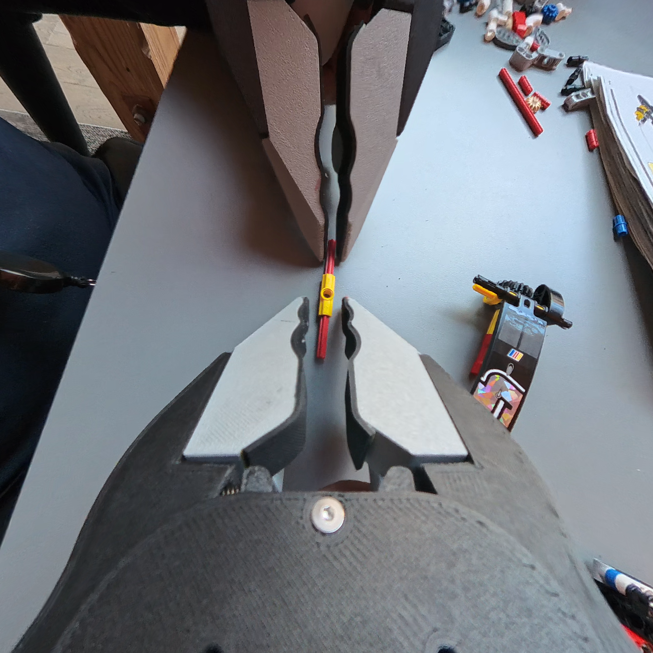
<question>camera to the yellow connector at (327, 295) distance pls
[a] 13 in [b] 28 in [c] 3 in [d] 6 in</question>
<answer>[d] 6 in</answer>
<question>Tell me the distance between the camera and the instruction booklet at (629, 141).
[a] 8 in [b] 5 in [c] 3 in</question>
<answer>[a] 8 in</answer>
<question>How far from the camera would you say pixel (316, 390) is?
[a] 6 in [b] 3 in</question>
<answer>[a] 6 in</answer>
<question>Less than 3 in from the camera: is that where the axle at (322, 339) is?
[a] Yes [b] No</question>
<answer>[b] No</answer>
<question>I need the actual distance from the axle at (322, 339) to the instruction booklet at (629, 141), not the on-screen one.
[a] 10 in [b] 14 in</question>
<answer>[a] 10 in</answer>
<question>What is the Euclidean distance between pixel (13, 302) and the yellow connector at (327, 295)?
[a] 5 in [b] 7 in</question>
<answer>[b] 7 in</answer>
